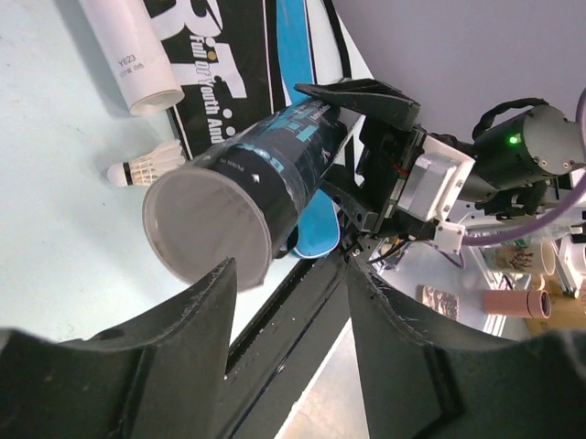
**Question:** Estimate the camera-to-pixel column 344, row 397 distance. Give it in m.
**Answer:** about 0.582 m

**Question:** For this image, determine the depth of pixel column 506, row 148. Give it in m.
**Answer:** about 0.280 m

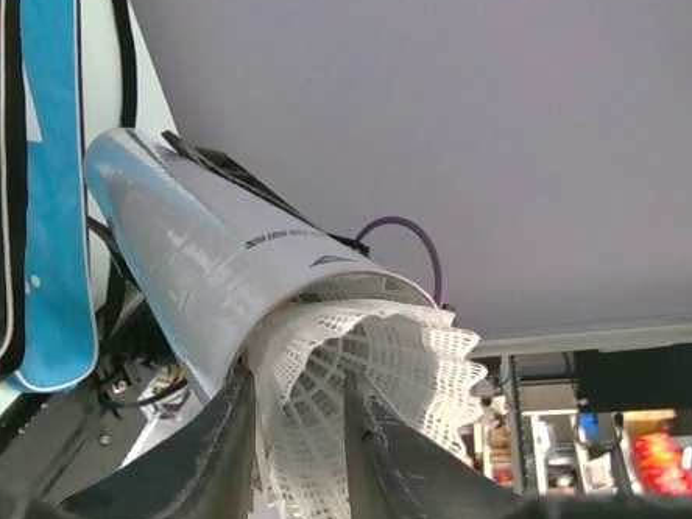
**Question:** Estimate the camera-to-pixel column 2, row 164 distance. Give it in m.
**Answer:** about 0.463 m

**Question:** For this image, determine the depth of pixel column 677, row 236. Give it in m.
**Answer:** about 0.841 m

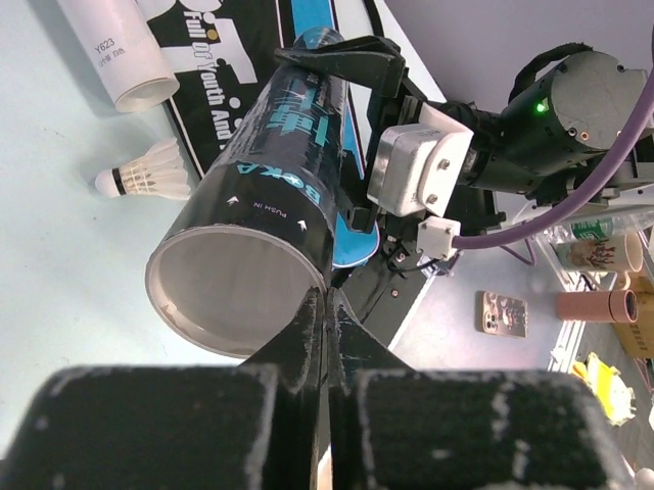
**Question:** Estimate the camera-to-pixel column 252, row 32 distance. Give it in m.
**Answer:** about 0.486 m

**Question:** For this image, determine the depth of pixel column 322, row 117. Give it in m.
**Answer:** about 0.215 m

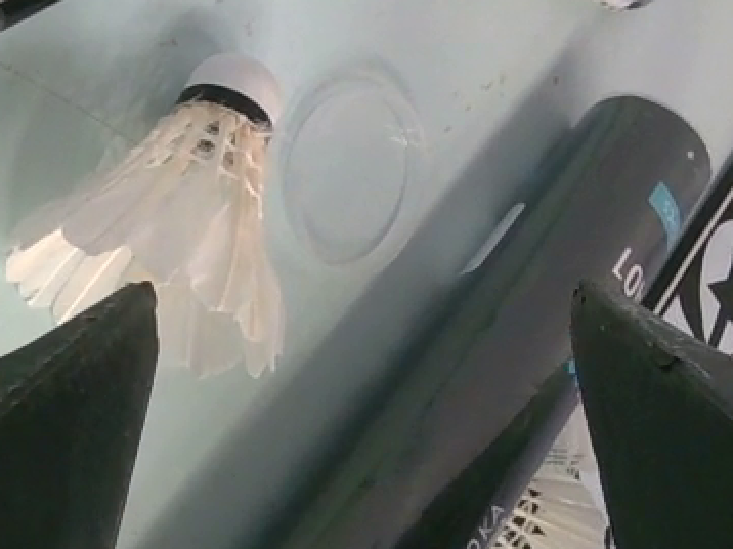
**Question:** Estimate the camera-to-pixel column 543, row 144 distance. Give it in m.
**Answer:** about 0.372 m

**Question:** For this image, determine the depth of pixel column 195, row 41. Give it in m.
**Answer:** about 0.217 m

